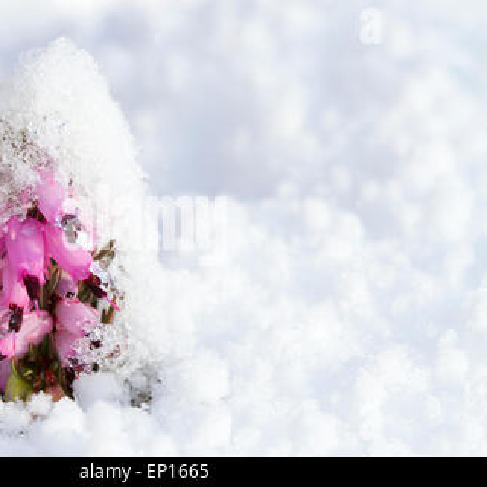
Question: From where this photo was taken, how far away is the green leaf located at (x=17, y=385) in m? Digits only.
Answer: 0.108

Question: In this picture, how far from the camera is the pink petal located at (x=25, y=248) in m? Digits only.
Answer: 0.101

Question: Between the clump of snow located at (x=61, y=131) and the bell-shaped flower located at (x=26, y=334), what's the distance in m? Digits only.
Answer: 0.018

